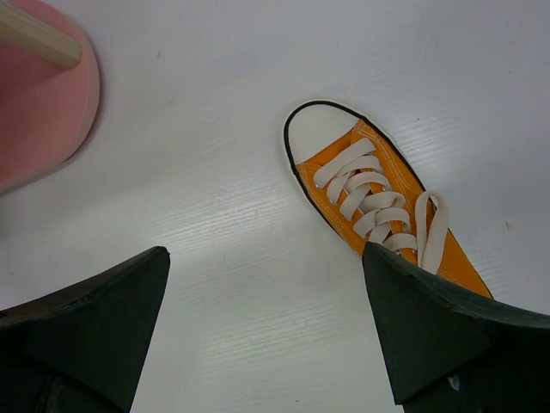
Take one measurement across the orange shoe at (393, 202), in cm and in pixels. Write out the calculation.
True span ≈ 7.6 cm
Edges: (348, 244), (419, 180)
Span in pixels = √((419 − 348)² + (244 − 180)²) = 96 px
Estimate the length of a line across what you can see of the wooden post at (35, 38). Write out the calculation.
True span ≈ 2.7 cm
Edges: (29, 50), (43, 23)
Span in pixels = √((43 − 29)² + (50 − 23)²) = 30 px
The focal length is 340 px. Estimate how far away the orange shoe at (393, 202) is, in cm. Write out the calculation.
Distance = focal length × true span ÷ span in pixels = 340 × 7.6 ÷ 96 = 26.9 cm
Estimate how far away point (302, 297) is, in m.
0.322
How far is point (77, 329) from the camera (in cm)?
8.2
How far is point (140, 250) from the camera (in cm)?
35.7
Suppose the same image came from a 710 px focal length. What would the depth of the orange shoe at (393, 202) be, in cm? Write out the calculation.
Distance = focal length × true span ÷ span in pixels = 710 × 7.6 ÷ 96 = 56.2 cm
